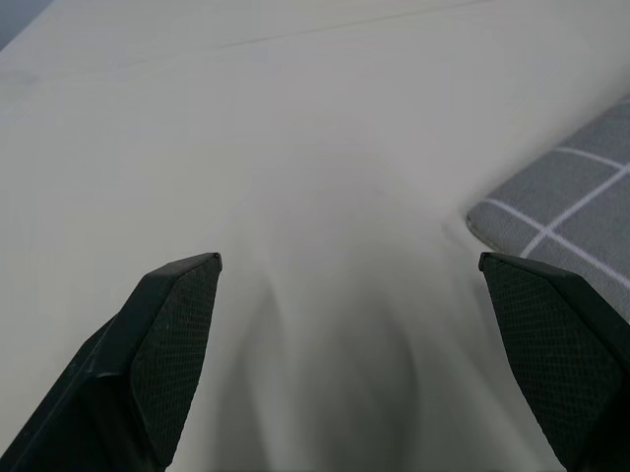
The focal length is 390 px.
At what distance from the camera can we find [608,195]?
13.3cm

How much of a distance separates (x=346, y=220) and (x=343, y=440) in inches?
3.17

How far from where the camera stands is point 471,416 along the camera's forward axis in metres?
0.102

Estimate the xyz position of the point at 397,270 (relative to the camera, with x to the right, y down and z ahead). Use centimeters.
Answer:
(2.9, 1.1, 13.6)

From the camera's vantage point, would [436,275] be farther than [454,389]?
Yes

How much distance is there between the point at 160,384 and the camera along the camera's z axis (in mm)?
66

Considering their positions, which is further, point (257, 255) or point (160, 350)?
point (257, 255)

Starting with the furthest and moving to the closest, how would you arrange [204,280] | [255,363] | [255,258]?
[255,258], [255,363], [204,280]

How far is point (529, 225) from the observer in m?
0.132

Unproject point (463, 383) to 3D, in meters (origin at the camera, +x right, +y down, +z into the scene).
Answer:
(0.042, 0.041, 0.108)

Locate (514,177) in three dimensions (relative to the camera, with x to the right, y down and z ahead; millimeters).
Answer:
(79, -24, 151)

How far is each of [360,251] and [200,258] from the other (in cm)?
6.7

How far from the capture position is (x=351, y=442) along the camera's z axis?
0.104 metres

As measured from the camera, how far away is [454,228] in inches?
5.78

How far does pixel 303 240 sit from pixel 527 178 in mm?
89

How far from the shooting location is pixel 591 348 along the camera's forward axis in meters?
0.062

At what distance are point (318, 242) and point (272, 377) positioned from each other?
2.12 inches

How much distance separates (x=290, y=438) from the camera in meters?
0.106

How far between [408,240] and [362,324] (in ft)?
0.128

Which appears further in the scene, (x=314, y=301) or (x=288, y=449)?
(x=314, y=301)

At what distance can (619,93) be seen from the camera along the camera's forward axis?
190mm

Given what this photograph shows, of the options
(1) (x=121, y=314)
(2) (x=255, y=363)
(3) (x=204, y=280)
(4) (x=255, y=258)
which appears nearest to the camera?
(1) (x=121, y=314)

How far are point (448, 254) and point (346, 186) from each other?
0.054 m
